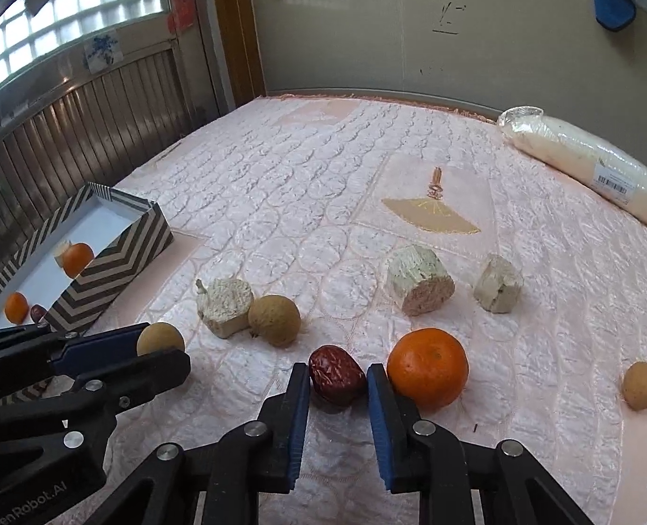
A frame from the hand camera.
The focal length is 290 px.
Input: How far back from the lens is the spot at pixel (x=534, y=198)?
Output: 22.1 centimetres
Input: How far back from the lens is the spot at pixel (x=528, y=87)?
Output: 41.1 centimetres
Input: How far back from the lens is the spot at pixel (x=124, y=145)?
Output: 45.4 centimetres
